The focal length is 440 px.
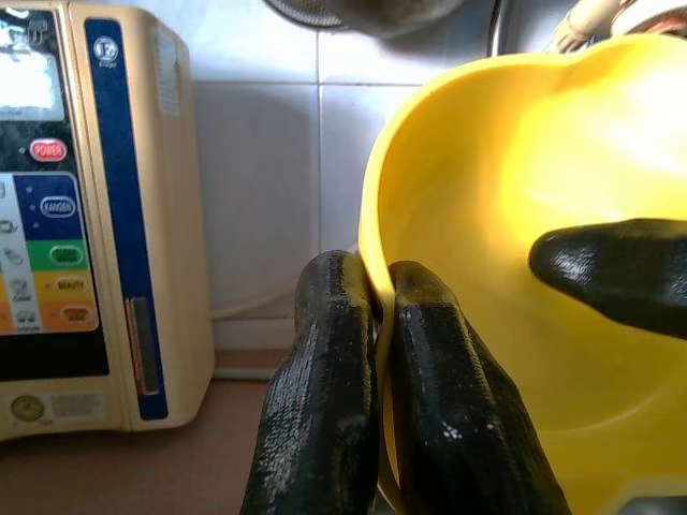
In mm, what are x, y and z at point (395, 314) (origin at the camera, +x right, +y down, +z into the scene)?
(9, 11, 79)

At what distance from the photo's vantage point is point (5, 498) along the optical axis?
0.877 ft

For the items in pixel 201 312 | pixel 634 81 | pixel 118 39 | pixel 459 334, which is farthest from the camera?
pixel 201 312

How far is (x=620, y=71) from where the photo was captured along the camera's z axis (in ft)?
0.460

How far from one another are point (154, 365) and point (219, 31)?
31.2cm

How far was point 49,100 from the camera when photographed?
0.803 feet

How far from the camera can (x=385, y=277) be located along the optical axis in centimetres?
8.7

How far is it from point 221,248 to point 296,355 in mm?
396

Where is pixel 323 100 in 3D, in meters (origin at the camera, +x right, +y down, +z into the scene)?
(-0.024, -0.154, 0.429)

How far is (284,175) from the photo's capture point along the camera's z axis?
43.7cm

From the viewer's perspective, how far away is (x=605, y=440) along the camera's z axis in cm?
13.3

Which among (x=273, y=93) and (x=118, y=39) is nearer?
(x=118, y=39)

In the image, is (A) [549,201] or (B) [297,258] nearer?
(A) [549,201]

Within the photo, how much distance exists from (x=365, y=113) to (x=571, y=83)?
1.024ft

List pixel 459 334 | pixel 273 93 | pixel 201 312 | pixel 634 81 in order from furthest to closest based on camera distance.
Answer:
pixel 273 93, pixel 201 312, pixel 634 81, pixel 459 334

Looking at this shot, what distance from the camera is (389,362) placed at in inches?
3.11

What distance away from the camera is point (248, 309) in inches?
17.89

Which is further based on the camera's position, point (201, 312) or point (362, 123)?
point (362, 123)

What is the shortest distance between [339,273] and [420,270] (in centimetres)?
1.8

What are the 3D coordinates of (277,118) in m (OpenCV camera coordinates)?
(-0.069, -0.136, 0.428)

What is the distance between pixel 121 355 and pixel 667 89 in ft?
1.027

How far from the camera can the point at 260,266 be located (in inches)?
17.67

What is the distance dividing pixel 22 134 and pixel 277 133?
0.733 feet
